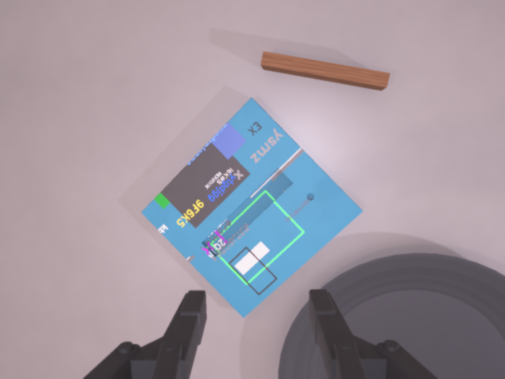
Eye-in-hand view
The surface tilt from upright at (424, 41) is 90 deg.
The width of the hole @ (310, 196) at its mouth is 0.6 cm.
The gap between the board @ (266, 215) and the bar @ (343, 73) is 2.5 cm.
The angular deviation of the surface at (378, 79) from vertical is 90 deg.
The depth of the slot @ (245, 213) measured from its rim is 0.6 cm.
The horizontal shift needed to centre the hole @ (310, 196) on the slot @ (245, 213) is 5.7 cm.
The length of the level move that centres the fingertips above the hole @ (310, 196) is 3.8 cm.
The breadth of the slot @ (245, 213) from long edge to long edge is 1.8 cm.
